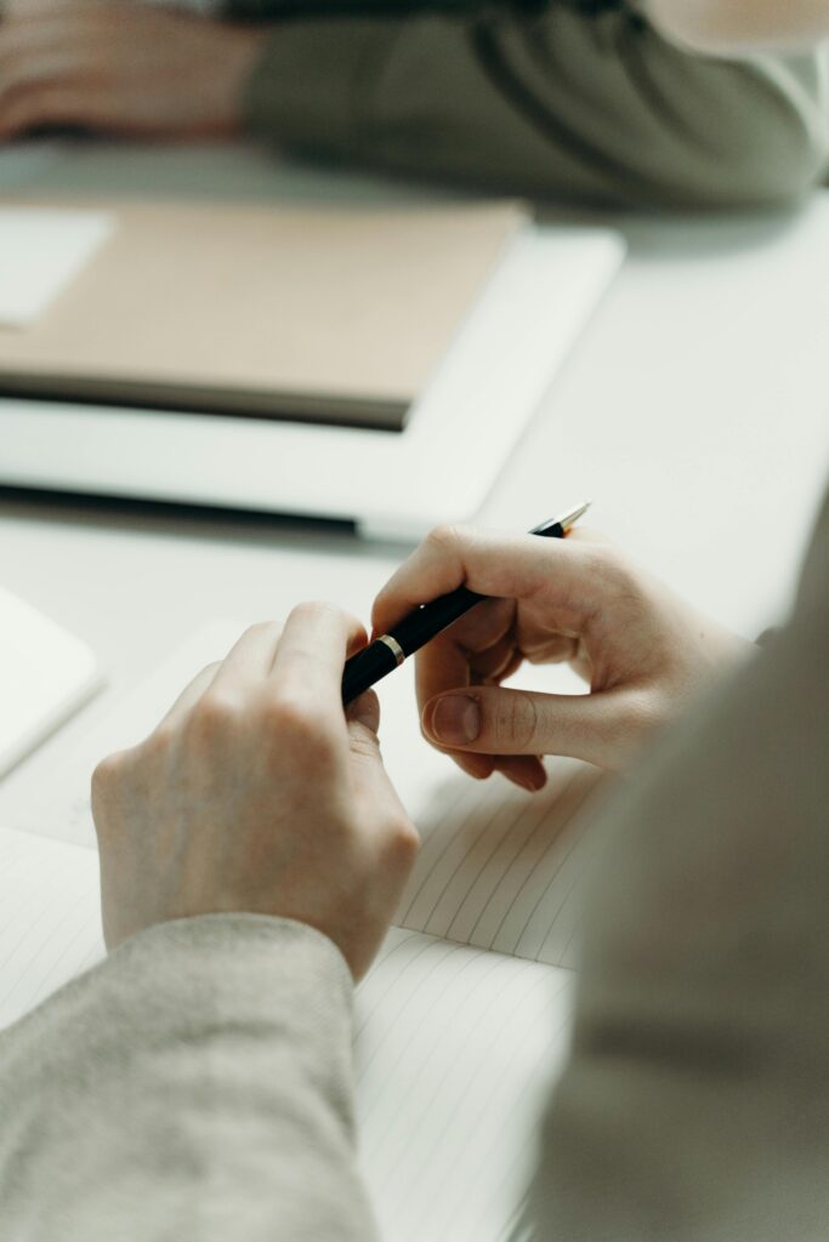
The distance between the lens and the black pen seen at (427, 622) is 693 millimetres.
The real-world width of the black pen seen at (427, 622) is close to 11 millimetres.
